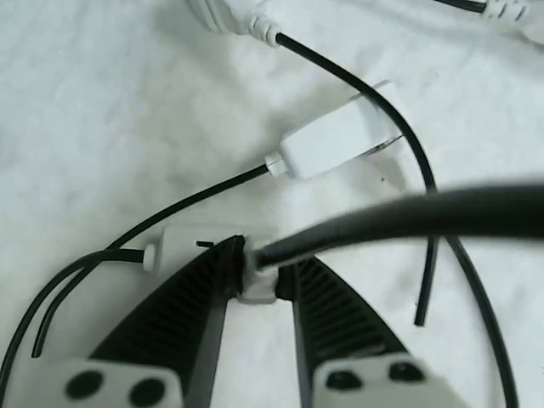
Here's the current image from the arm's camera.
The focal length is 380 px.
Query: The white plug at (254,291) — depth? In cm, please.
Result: Around 12.6 cm.
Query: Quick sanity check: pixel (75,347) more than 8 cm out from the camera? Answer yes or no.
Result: Yes.
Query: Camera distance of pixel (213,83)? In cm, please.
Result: Around 18.4 cm.
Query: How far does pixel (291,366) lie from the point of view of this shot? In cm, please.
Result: Around 15.6 cm.
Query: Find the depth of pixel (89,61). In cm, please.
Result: Around 19.2 cm.
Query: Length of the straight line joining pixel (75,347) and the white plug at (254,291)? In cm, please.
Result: Around 9.2 cm.
